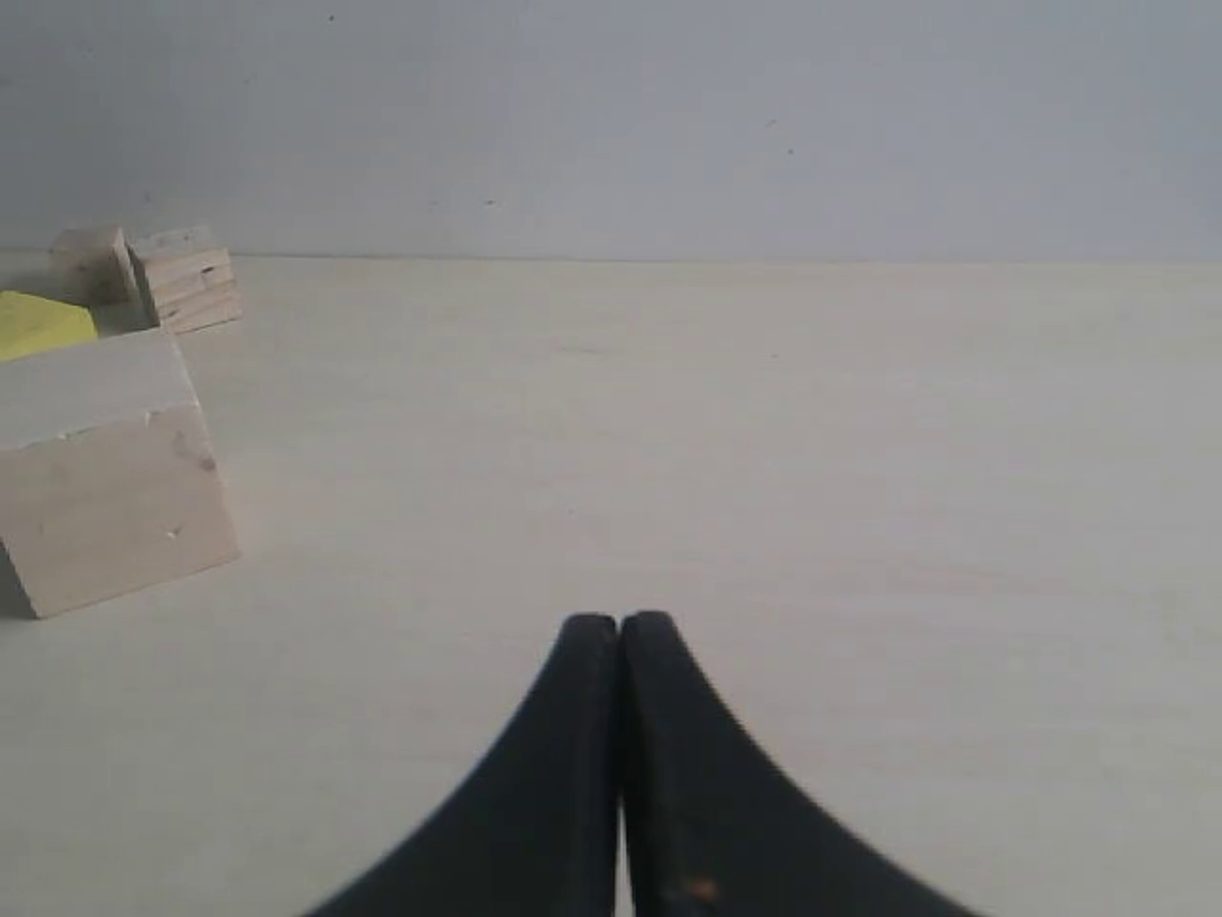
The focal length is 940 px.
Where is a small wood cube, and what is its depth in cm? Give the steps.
Pixel: (184, 272)
Edges: (174, 232), (197, 326)
Span in the image = √((197 − 174)² + (326 − 232)²) = 97 px
Physical span ≈ 6.1 cm
Depth = focal length × physical span ÷ span in the image = 940 × 6.1 ÷ 97 = 59.1 cm
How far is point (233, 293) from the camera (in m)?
0.602
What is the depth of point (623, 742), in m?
0.099
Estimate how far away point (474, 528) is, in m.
0.428
